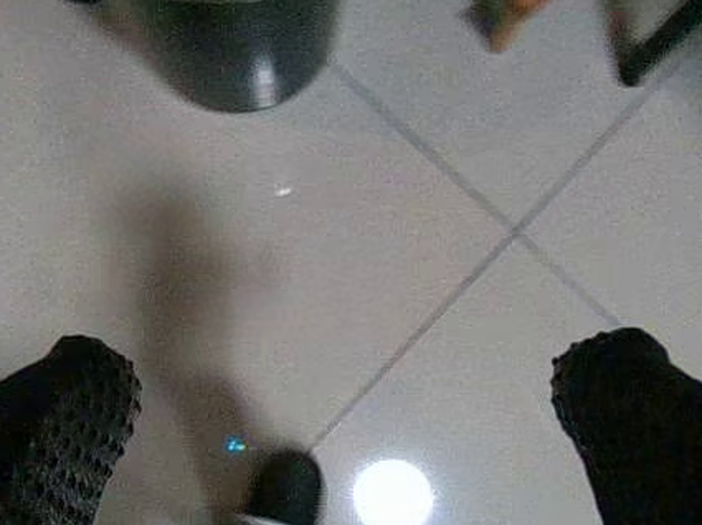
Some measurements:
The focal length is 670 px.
> What's the spatial distance between the spot at x=237, y=350 and the spot at x=78, y=207? In m, please.
Roughly 0.199m
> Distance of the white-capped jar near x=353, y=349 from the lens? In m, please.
Not visible
> glossy pale tiled floor visible? Write 1 for yes and 0 for no.
1
> I'm wondering how far the spot at x=203, y=380 is from the spot at x=199, y=182. In m, please.
Roughly 0.184m
